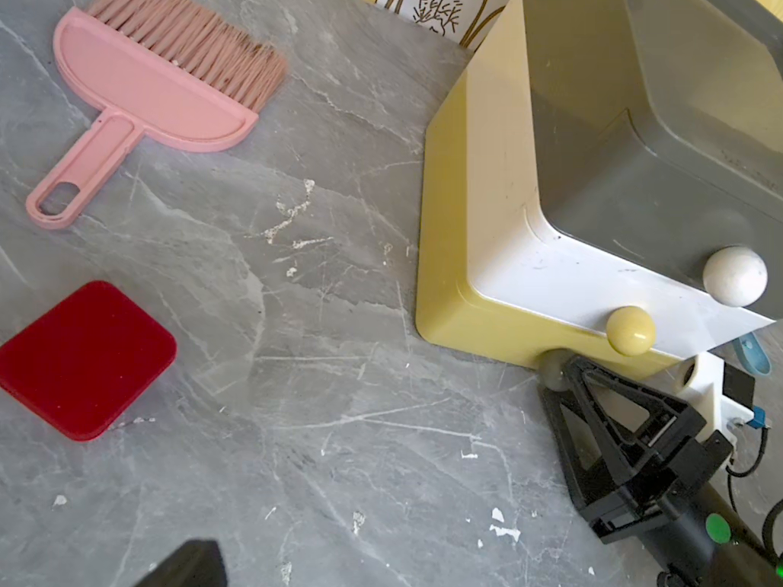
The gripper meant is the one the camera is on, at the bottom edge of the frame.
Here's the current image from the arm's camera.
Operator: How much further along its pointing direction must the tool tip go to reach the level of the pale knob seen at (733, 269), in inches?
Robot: 6.5 in more.
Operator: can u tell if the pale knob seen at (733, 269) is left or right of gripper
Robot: Right.
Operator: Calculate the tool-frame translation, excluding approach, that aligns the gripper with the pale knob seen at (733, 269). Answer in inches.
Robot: The gripper should go 5.4 in to the right and 0.8 in down.
